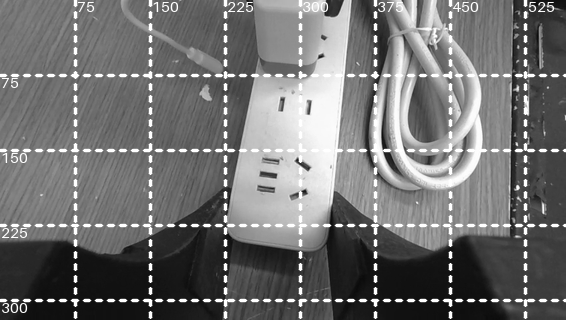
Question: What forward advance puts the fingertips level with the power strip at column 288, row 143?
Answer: 0.7 cm

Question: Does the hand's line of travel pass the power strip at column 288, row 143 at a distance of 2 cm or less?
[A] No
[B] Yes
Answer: [A]

